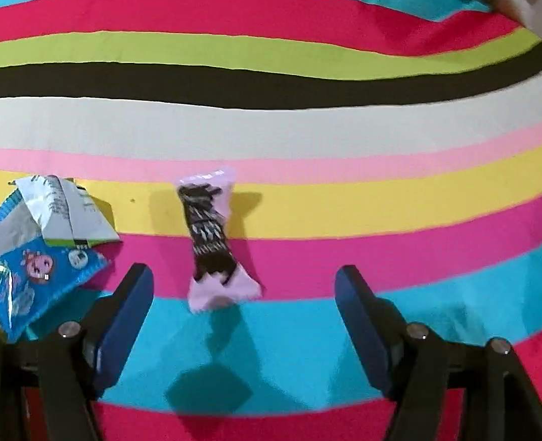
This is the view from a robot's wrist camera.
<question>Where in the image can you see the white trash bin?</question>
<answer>not found</answer>
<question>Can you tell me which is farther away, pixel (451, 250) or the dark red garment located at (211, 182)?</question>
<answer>no dark red garment in this image</answer>
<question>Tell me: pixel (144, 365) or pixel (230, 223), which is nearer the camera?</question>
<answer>pixel (144, 365)</answer>
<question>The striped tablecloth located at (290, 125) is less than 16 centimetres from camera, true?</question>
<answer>no</answer>
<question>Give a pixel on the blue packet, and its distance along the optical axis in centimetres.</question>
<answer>(38, 276), 12.9 centimetres</answer>
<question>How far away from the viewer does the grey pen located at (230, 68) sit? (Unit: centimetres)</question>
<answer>grey pen not visible</answer>
